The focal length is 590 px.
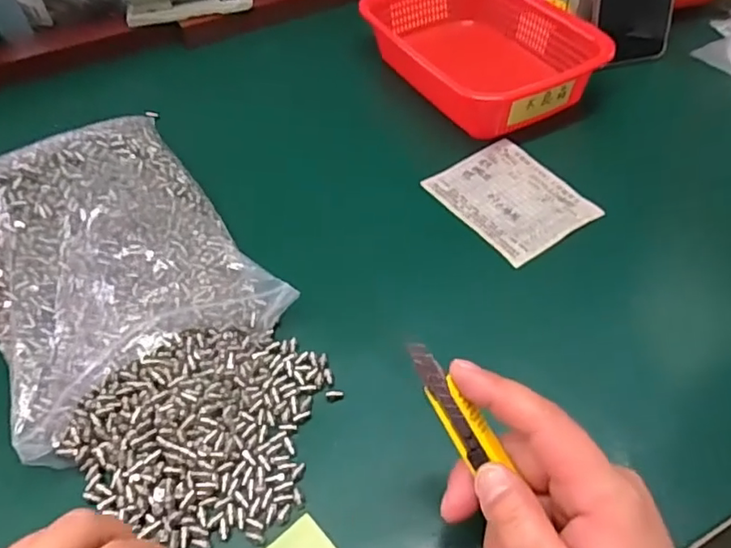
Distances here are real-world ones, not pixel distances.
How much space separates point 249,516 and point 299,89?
551 mm

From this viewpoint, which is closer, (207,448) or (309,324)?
(207,448)

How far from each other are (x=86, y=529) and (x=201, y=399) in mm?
92

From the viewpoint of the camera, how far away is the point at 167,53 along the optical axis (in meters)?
0.673

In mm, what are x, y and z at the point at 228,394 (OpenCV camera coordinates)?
(-77, 68, 341)

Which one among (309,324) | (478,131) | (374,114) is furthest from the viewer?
(309,324)

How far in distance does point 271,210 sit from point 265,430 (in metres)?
0.502

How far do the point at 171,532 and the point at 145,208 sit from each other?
0.712 feet

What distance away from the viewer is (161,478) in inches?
12.31

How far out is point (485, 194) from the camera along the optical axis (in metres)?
0.449

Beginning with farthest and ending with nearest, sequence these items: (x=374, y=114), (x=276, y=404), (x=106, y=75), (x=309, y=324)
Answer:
(x=309, y=324), (x=374, y=114), (x=106, y=75), (x=276, y=404)

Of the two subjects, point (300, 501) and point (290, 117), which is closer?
point (300, 501)

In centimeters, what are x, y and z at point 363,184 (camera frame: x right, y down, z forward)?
(-0.3, -12.0, 77.9)

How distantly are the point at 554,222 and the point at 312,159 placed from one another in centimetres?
41.8

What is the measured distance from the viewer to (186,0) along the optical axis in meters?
0.602

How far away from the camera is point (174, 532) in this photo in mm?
300

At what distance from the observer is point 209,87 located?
0.716 meters

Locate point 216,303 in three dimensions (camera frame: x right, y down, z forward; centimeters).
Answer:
(-9.3, 1.8, 37.6)

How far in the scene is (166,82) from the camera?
0.695m

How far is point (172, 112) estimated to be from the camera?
2.348ft

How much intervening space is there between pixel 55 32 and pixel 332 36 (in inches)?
11.60

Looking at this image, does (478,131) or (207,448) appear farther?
(478,131)

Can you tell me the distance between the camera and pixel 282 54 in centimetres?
70.9
